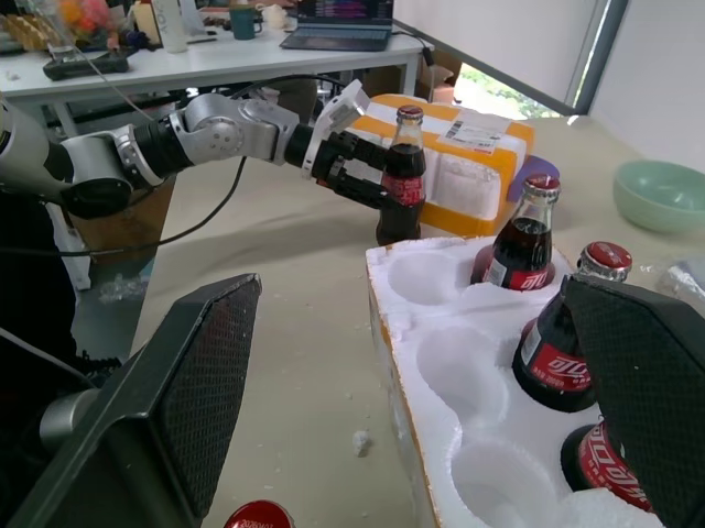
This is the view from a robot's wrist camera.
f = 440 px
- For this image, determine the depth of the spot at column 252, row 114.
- Depth: 45.1cm.
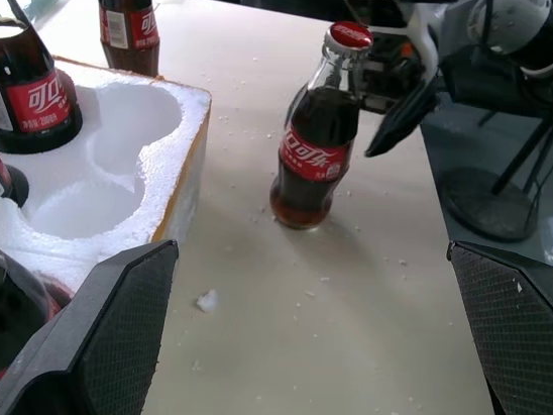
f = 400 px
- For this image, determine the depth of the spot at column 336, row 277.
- Depth: 31.4cm.
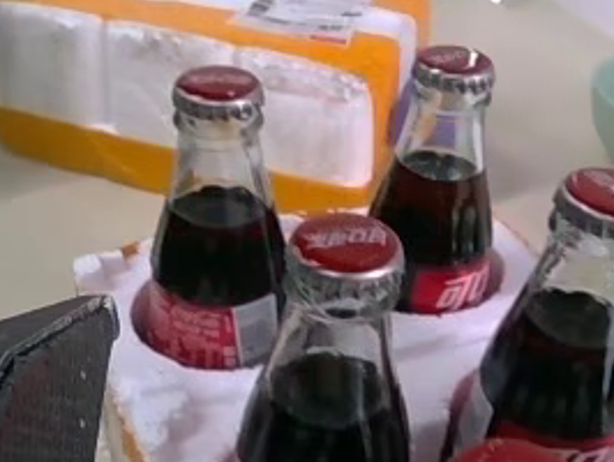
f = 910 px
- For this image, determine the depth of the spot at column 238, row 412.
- Depth: 28.3cm.
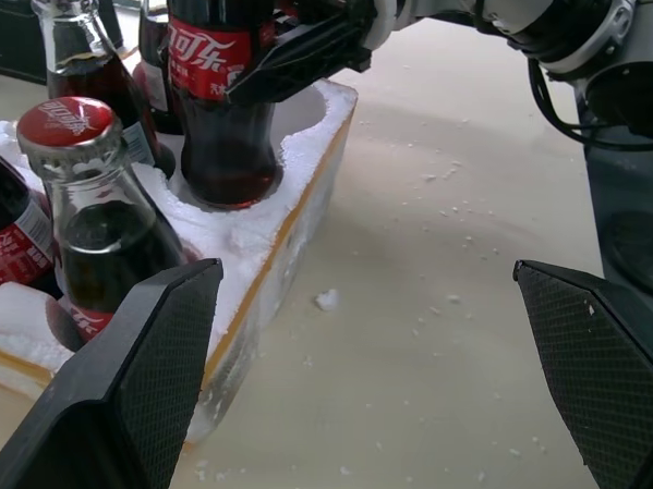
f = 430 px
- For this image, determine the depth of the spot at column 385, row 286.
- Depth: 30.5cm.
